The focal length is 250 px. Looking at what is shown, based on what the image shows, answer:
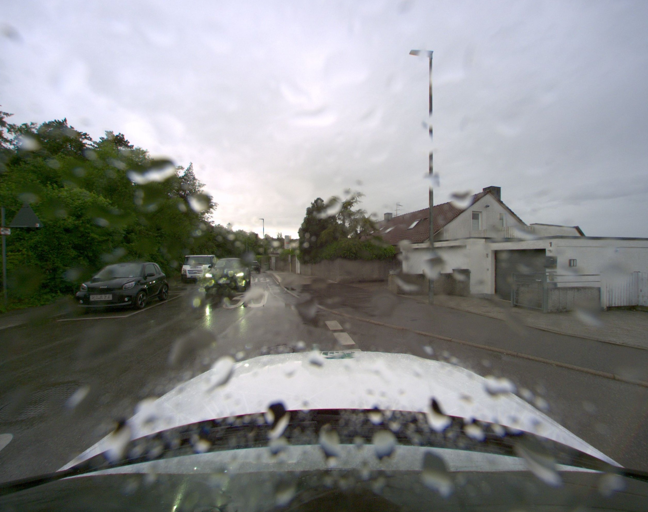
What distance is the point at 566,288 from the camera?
22.8 ft

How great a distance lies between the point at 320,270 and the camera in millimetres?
18002

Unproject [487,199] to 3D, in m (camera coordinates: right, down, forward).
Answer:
(12.12, -4.15, 18.16)

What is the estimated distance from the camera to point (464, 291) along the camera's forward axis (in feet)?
36.3

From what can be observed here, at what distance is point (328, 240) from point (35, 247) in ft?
42.7

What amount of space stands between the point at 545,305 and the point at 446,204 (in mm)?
16711

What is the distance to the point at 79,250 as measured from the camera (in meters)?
10.8

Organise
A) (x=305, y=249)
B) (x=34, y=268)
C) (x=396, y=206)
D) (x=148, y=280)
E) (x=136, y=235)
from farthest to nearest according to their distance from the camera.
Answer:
(x=396, y=206), (x=305, y=249), (x=136, y=235), (x=34, y=268), (x=148, y=280)

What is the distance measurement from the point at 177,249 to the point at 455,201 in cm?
2567

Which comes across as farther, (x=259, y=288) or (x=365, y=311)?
(x=365, y=311)

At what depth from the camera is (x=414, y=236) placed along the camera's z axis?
725 inches

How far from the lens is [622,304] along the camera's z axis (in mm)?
7344

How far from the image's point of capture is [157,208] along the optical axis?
20429mm

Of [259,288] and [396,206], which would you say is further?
[396,206]

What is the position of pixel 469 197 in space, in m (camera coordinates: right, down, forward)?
(11.62, -4.58, 19.56)

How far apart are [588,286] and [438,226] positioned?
1049 centimetres

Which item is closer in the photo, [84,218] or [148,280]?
[148,280]

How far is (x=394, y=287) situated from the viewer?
34.4 ft

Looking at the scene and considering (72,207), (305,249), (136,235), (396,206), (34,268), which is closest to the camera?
(34,268)

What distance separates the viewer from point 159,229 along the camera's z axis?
20.4 meters

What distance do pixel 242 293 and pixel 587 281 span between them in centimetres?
1343

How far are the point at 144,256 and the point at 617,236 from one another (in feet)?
75.0

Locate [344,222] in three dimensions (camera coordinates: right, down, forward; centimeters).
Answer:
(140, -212, 1623)
